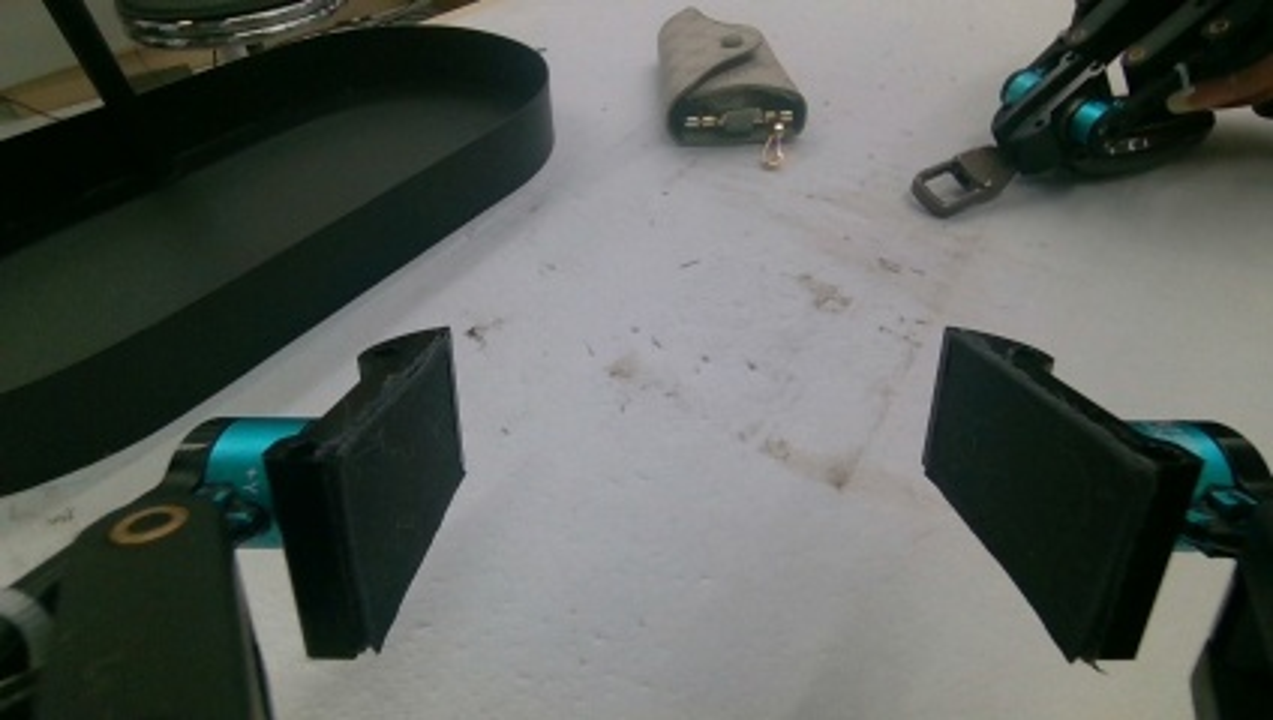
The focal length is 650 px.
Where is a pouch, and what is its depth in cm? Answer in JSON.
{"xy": [731, 79], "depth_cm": 28.4}
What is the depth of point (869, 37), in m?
0.403
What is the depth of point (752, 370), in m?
0.193
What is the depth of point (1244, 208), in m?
0.255
